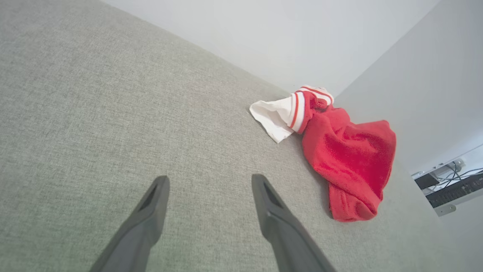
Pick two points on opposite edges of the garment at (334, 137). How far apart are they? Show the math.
Actual size ≈ 16.9 cm
Edges: (298, 90), (382, 197)
Apparent size = √((382 − 298)² + (197 − 90)²) = 136 px
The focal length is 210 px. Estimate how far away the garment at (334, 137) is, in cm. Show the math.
Depth = focal length × actual size ÷ apparent size = 210 × 16.9 ÷ 136 = 26.1 cm
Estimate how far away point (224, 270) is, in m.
0.16
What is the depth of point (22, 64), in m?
0.19
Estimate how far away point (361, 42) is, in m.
0.59
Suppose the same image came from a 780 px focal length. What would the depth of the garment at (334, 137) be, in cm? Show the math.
Depth = focal length × actual size ÷ apparent size = 780 × 16.9 ÷ 136 = 96.9 cm
